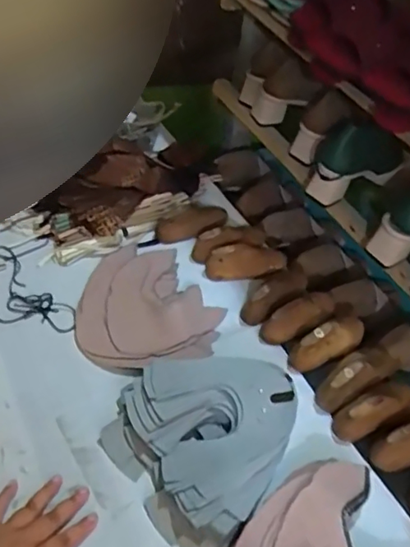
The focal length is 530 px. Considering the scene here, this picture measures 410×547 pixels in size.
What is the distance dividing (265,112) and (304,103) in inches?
2.84

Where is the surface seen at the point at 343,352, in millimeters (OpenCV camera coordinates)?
(196, 109, 788)

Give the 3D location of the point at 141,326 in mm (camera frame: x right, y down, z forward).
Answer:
(-92, 74, 775)

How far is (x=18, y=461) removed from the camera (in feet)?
2.15

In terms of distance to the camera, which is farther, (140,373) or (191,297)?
(191,297)

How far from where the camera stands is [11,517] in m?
0.59

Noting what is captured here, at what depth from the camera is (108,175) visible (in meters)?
0.89

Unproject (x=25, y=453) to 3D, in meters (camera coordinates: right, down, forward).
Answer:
(-0.217, 0.215, 0.661)

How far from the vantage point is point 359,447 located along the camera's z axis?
0.73 m

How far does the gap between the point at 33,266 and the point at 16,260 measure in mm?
28

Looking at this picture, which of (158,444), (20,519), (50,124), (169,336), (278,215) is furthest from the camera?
(50,124)

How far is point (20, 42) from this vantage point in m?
0.99

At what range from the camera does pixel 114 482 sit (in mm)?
651

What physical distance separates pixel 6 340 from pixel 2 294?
7.8cm

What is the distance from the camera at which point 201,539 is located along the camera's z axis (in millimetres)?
627

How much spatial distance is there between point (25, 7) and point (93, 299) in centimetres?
58.3

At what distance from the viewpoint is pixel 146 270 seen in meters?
0.86

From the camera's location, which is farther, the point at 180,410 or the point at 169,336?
the point at 169,336

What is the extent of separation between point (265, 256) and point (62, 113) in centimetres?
68.7

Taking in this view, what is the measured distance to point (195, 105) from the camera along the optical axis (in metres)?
1.23

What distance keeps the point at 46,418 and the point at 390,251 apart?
0.52 meters

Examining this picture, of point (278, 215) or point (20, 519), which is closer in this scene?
point (20, 519)

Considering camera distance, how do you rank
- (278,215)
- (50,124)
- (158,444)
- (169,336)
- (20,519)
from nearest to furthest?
(20,519)
(158,444)
(169,336)
(278,215)
(50,124)
